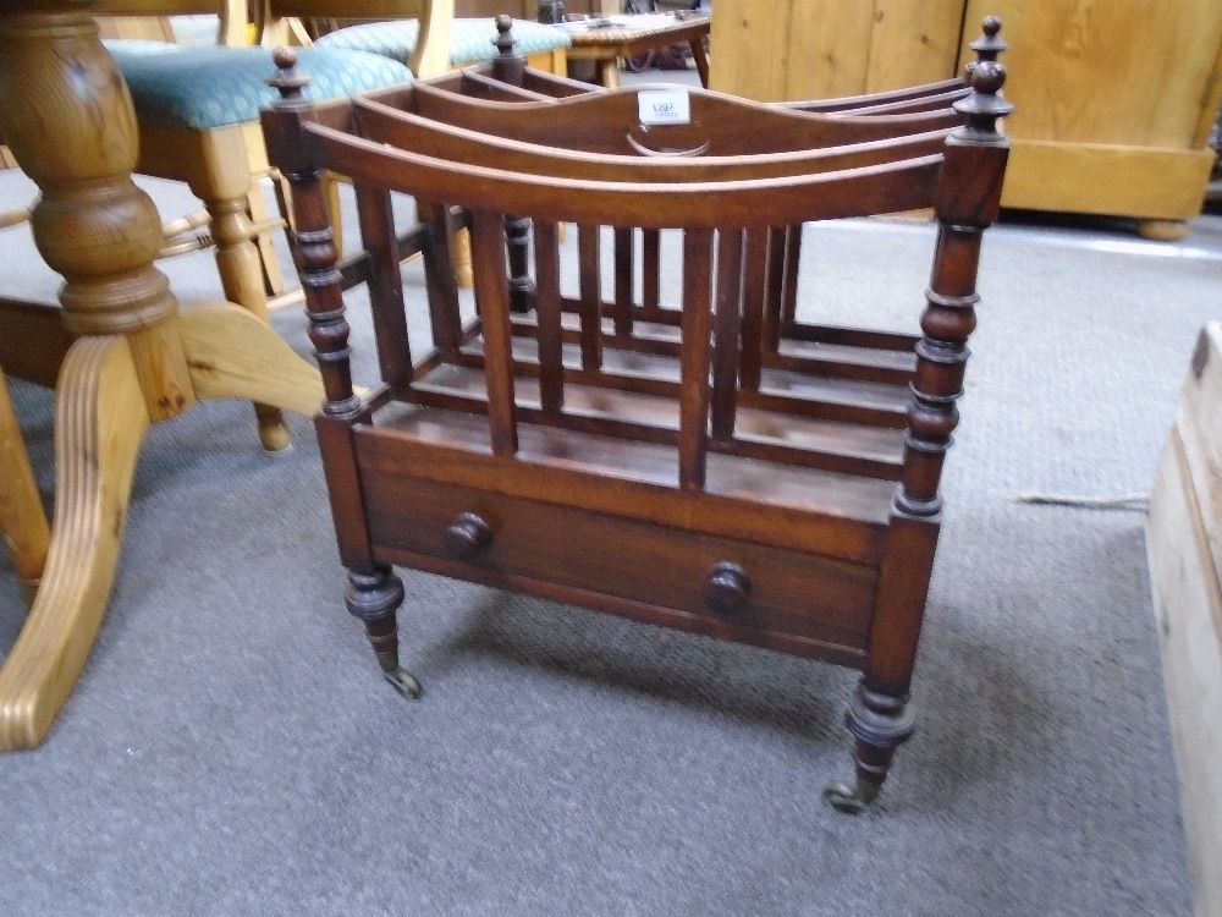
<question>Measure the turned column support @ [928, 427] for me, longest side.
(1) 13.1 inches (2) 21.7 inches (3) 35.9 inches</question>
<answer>2</answer>
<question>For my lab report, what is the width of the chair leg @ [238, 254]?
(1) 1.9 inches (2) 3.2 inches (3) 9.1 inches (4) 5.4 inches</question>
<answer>1</answer>
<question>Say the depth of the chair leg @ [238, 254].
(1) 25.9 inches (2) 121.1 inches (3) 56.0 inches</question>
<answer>3</answer>
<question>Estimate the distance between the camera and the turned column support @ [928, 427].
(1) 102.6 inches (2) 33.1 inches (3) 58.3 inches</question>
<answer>2</answer>
